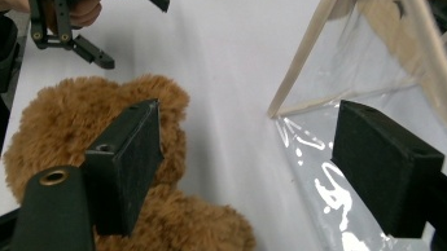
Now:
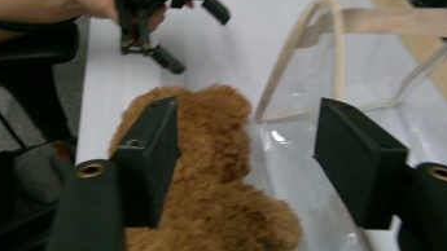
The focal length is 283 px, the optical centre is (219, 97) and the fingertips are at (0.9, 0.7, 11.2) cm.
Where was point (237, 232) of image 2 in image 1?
[147, 250]
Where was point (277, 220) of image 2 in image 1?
[209, 231]
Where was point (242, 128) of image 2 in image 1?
[174, 123]
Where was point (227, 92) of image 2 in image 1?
[158, 82]
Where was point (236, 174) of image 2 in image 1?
[161, 177]
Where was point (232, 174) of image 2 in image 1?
[157, 178]
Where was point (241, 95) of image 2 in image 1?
[176, 85]
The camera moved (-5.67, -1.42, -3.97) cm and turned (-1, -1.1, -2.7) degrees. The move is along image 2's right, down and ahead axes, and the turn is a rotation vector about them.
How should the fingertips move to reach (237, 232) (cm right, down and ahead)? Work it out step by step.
Same point in image 1: (147, 250)
Lens distortion: small
Corrected for the turn = (147, 250) rotated by (1, 1.1, 2.7) degrees = (146, 240)
Parallax in x = 146 - 237 = -91 px
Pixels from centre = 146 - 219 = -73 px
Depth = (focal length · move right - pixels from centre · move ahead) / parallax = (283 · (-5.67) - (-73) · (-3.97)) / (-91) = (-1604.61 - 289.81) / (-91) = -1894.42 / (-91) = 20.8 cm
Right of the camera = (x - centre x) · depth / focal length = (237 - 219) · 20.8 / 283 = 1.3 cm
Down from the camera = (y - centre y) · depth / focal length = (232 - 97) · 20.8 / 283 = 9.9 cm
Offset = (right, down, depth) - fingertips = (1.3, 9.9, 20.8) - (0.9, 0.7, 11.2) = (0.4, 9.2, 9.6) cm
Between the fingers? no
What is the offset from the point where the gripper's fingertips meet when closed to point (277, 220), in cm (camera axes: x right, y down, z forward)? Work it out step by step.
Same point in image 1: (209, 231)
Lens distortion: small
Corrected for the turn = (209, 231) rotated by (1, 1.1, 2.7) degrees = (208, 224)
Parallax in x = 208 - 277 = -69 px
Pixels from centre = 208 - 219 = -11 px
Depth = (focal length · move right - pixels from centre · move ahead) / parallax = (283 · (-5.67) - (-11) · (-3.97)) / (-69) = (-1604.61 - 43.67) / (-69) = -1648.28 / (-69) = 23.9 cm
Right of the camera ≈ 4.9 cm
Down from the camera ≈ 10.5 cm
Offset = (right, down, depth) - fingertips = (4.9, 10.5, 23.9) - (0.9, 0.7, 11.2) = (4.0, 9.8, 12.7) cm
Between the fingers? no
